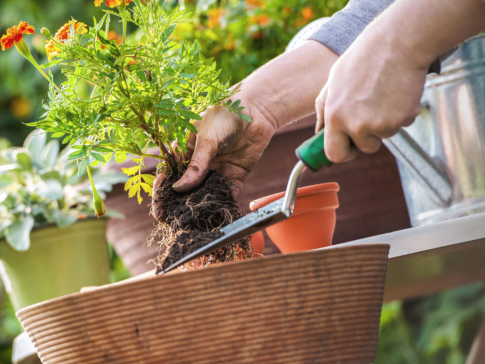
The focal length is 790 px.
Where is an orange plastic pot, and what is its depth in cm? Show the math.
Pixel: (305, 218)
Edge pixels: (273, 241), (339, 189)
Size in pixels = √((339 - 273)² + (241 - 189)²) = 84 px
True size ≈ 8.9 cm
Depth = focal length × true size / size in pixels = 790 × 8.9 / 84 = 83.7 cm
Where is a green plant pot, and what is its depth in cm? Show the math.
Pixel: (55, 263)
Edge pixels: (2, 281), (106, 244)
Size in pixels = √((106 - 2)² + (281 - 244)²) = 110 px
True size ≈ 17.1 cm
Depth = focal length × true size / size in pixels = 790 × 17.1 / 110 = 122.8 cm
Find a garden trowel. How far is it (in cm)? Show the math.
Pixel: (272, 210)
Edge pixels: (157, 273), (324, 152)
Size in pixels = √((324 - 157)² + (273 - 152)²) = 206 px
True size ≈ 18.3 cm
Depth = focal length × true size / size in pixels = 790 × 18.3 / 206 = 70.2 cm
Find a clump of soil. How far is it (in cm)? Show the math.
Pixel: (196, 221)
Edge pixels: (153, 214), (250, 236)
Size in pixels = √((250 - 153)² + (236 - 214)²) = 99 px
True size ≈ 10.2 cm
Depth = focal length × true size / size in pixels = 790 × 10.2 / 99 = 81.4 cm
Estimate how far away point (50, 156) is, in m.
1.411
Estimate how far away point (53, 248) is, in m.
1.230
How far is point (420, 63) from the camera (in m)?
0.681
